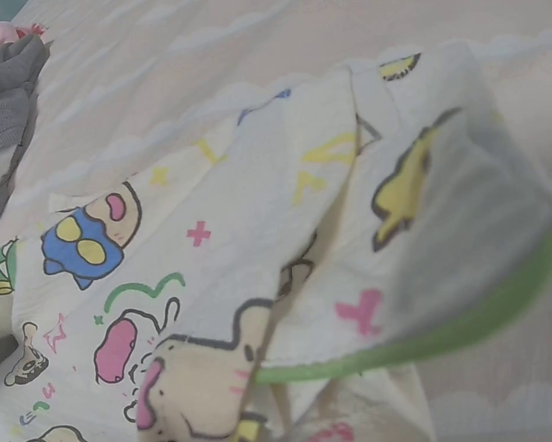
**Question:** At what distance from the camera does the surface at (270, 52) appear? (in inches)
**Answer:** About 6.6in

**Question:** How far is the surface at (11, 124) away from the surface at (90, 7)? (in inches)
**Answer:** About 9.5in

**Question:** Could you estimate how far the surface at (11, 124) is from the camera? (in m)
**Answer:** About 0.247m

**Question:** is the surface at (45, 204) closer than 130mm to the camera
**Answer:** No

